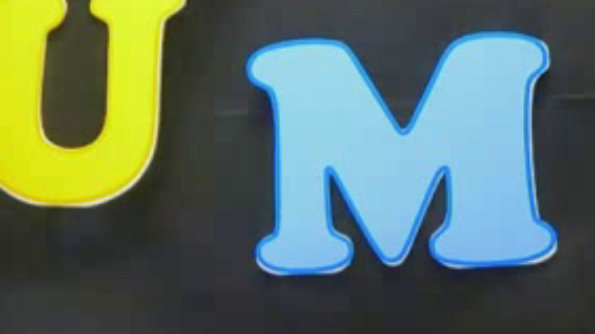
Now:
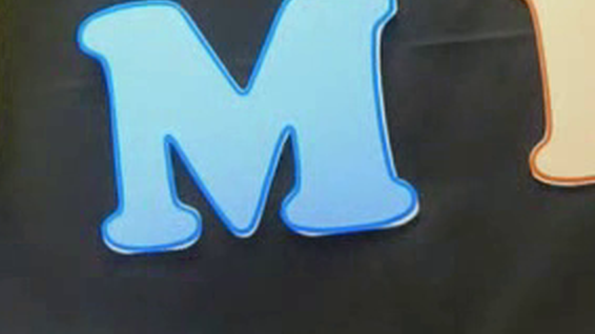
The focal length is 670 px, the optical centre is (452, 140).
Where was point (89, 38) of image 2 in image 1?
[257, 71]
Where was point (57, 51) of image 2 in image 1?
[222, 79]
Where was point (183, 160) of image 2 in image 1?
[341, 191]
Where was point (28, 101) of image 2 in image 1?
[189, 124]
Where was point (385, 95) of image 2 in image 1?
[534, 143]
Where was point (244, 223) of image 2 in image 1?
[394, 253]
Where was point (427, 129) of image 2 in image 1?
[569, 175]
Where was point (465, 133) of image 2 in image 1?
out of view
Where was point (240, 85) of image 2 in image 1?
[401, 125]
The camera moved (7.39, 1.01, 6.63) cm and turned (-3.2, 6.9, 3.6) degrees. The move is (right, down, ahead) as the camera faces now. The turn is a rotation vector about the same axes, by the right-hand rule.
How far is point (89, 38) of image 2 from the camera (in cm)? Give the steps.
Same point in image 1: (257, 71)
Lens distortion: too large to triangulate
Depth by eye ≈ 65.2 cm
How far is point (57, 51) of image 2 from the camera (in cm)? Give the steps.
Same point in image 1: (222, 79)
Lens distortion: too large to triangulate
Depth by eye ≈ 64.4 cm
